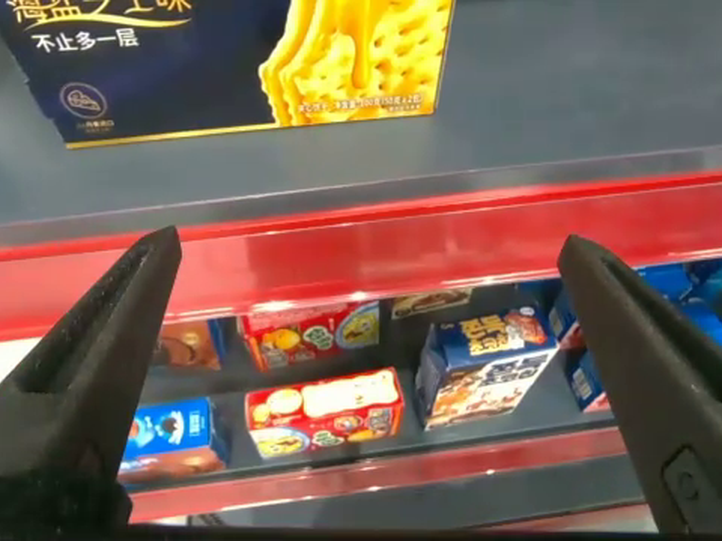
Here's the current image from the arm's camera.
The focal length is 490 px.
Taking depth into account, the spot at x=178, y=447 and the spot at x=268, y=290 are 30 cm apart.
The spot at x=640, y=230 is at a depth of 21 cm.
The spot at x=349, y=212 has a depth from the camera of 19 cm.
The spot at x=339, y=176 has a depth from the camera of 19 cm.
From the spot at x=640, y=230 to the spot at x=339, y=176 it is 13 cm.
Between the spot at x=268, y=290 and the spot at x=178, y=447, the one more in the foreground is the spot at x=268, y=290.
